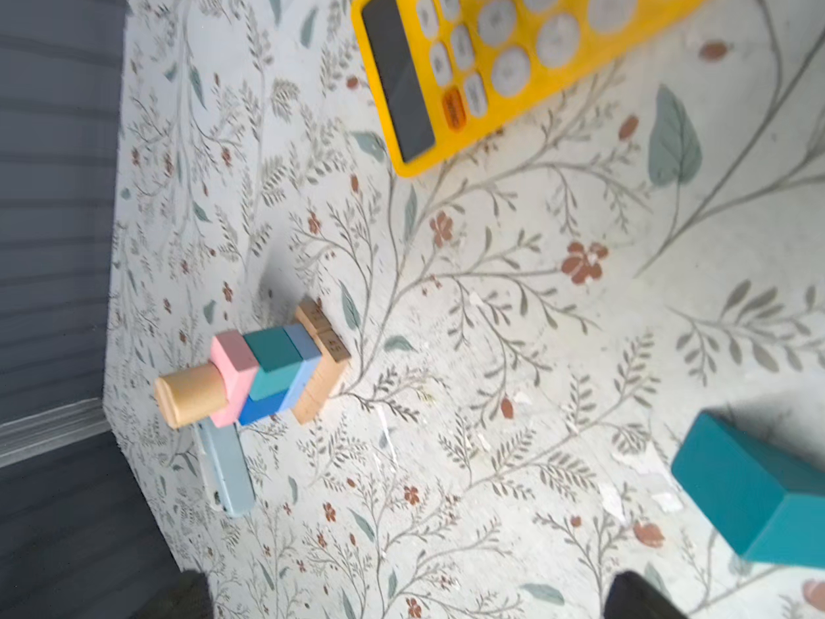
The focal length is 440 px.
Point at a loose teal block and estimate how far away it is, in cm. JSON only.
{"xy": [777, 504], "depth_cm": 13.7}
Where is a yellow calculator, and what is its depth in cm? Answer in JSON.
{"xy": [489, 47], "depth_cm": 17.9}
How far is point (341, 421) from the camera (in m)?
0.33
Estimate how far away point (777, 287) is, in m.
0.15
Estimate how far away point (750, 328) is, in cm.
15.6
